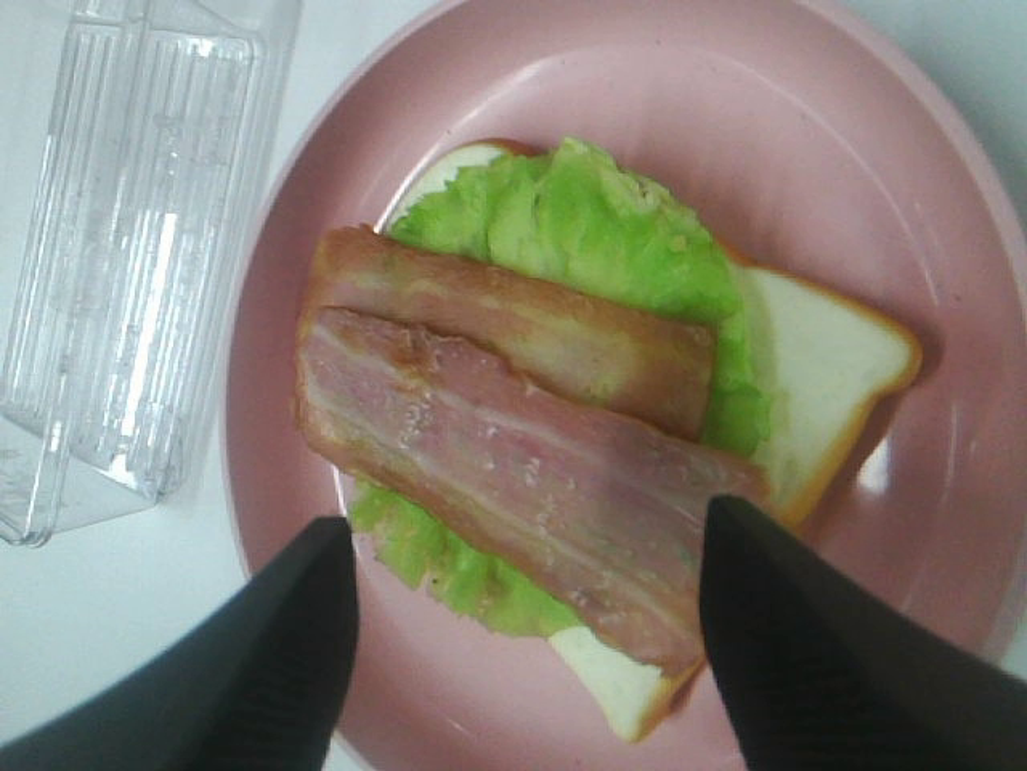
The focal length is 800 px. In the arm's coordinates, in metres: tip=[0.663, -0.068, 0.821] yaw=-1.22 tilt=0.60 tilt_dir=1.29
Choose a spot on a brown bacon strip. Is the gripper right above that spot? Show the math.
Brown bacon strip: at (530, 315)
Going straight down, the gripper lands at: (632, 501)
Error right in the image: about -0.029 m
Error up in the image: about 0.039 m
Image right, in the arm's axes = (cos(yaw), sin(yaw)) = (cos(-1.22), sin(-1.22)) = (0.344, -0.939)
Image up, in the arm's axes = (-sin(yaw), cos(yaw)) = (0.939, 0.344)
Move = error right * image right + error up * image up = -0.029 * (0.344, -0.939) + 0.039 * (0.939, 0.344) = (0.027, 0.041) m
New position = tip + move = (0.663, -0.068) + (0.027, 0.041) = (0.690, -0.027) m
Length of the move = sqrt(0.027^2 + 0.041^2) = 0.049 m
Lined up (within 0.02 m)? 0.049 >= 0.02, so no
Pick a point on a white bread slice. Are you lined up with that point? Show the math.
White bread slice: at (819, 360)
Going straight down, the gripper lands at: (632, 501)
Error right in the image: about 0.034 m
Error up in the image: about 0.030 m
Image right, in the arm's axes = (cos(yaw), sin(yaw)) = (cos(-1.22), sin(-1.22)) = (0.344, -0.939)
Image up, in the arm's axes = (-sin(yaw), cos(yaw)) = (0.939, 0.344)
Move = error right * image right + error up * image up = 0.034 * (0.344, -0.939) + 0.030 * (0.939, 0.344) = (0.040, -0.022) m
New position = tip + move = (0.663, -0.068) + (0.040, -0.022) = (0.703, -0.090) m
Length of the move = sqrt(0.040^2 + (-0.022)^2) = 0.046 m
Lined up (within 0.02 m)? 0.046 >= 0.02, so no
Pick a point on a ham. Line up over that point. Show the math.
Ham: at (530, 465)
Going straight down, the gripper lands at: (632, 501)
Error right in the image: about -0.026 m
Error up in the image: about 0.005 m
Image right, in the arm's axes = (cos(yaw), sin(yaw)) = (cos(-1.22), sin(-1.22)) = (0.344, -0.939)
Image up, in the arm's axes = (-sin(yaw), cos(yaw)) = (0.939, 0.344)
Move = error right * image right + error up * image up = -0.026 * (0.344, -0.939) + 0.005 * (0.939, 0.344) = (-0.004, 0.026) m
New position = tip + move = (0.663, -0.068) + (-0.004, 0.026) = (0.659, -0.042) m
Length of the move = sqrt((-0.004)^2 + 0.026^2) = 0.026 m
Lined up to begin with (within 0.02 m)? 0.026 >= 0.02, so no
